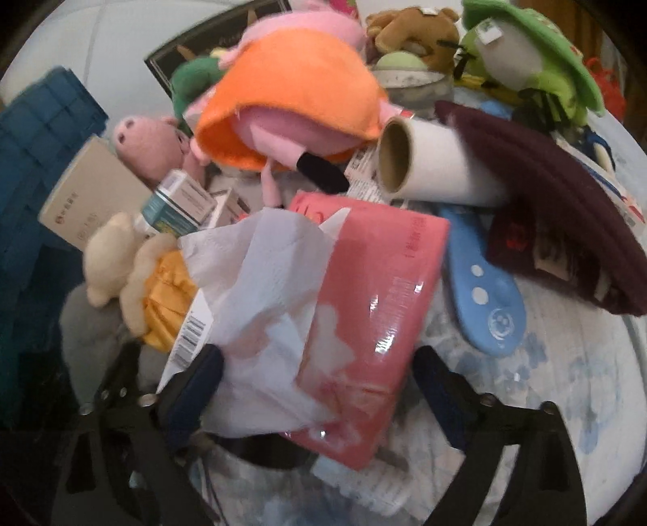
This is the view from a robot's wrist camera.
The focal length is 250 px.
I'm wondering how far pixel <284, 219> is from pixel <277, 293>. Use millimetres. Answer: 26 mm
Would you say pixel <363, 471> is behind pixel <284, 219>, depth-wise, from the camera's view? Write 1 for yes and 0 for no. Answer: 1
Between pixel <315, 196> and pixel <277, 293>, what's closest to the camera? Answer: Pixel <277, 293>
